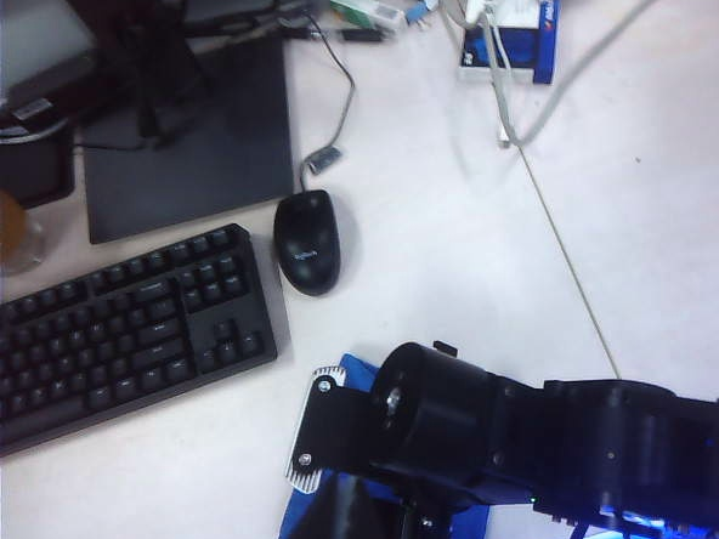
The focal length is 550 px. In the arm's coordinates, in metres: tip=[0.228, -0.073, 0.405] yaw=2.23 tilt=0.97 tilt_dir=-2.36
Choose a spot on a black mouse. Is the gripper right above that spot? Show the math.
Black mouse: pixel (306, 242)
Spot straight below the gripper: (468, 524)
Gap right in the picture ≈ -0.138 m
Gap up in the picture ≈ 0.233 m
Picture right, in the arm's axes = (cos(yaw), sin(yaw)) = (cos(2.23), sin(2.23)) = (-0.612, 0.790)
Picture up, in the arm's axes = (-sin(yaw), cos(yaw)) = (-0.790, -0.612)
Move = gap right × picture right + gap up × picture up = -0.138 × (-0.612, 0.790) + 0.233 × (-0.790, -0.612) = (-0.100, -0.252) m
Target = tip + move = (0.228, -0.073) + (-0.100, -0.252) = (0.128, -0.325) m
Distance to move = √((-0.100)² + (-0.252)²) = 0.271 m
Lined up (within 0.02 m)? 0.271 ≥ 0.02, so no
